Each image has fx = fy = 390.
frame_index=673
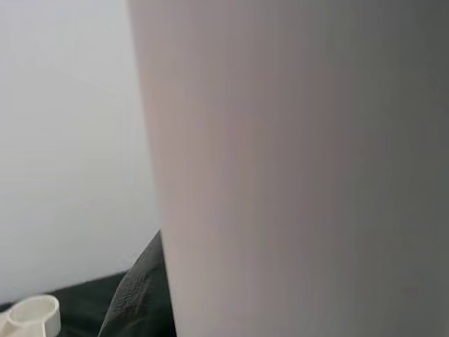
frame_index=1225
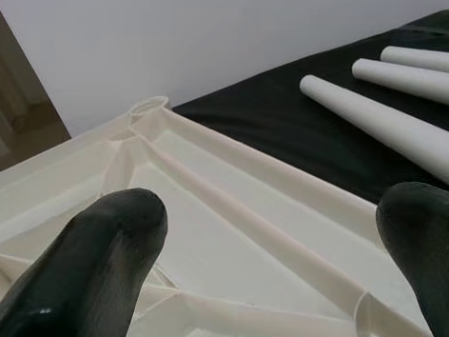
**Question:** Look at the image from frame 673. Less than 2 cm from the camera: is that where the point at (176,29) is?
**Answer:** No.

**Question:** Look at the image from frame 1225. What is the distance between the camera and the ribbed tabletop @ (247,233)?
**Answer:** Close to 26.7 cm.

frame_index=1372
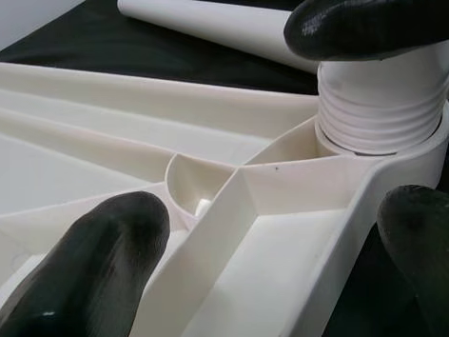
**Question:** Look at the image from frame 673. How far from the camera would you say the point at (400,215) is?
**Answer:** It's 4.9 cm away.

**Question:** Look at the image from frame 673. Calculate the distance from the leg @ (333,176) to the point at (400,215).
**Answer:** approx 1.1 cm

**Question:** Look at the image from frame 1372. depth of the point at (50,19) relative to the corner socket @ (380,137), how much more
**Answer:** 38.8 cm behind.

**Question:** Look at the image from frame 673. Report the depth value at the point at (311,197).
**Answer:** Somewhere near 4.9 cm.

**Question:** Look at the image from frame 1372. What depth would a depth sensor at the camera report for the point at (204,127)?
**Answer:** 23.9 cm, roughly.

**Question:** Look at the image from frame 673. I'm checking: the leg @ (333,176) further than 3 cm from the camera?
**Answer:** Yes.

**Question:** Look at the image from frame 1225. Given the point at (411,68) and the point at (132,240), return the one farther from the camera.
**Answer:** The point at (411,68), I'd say.

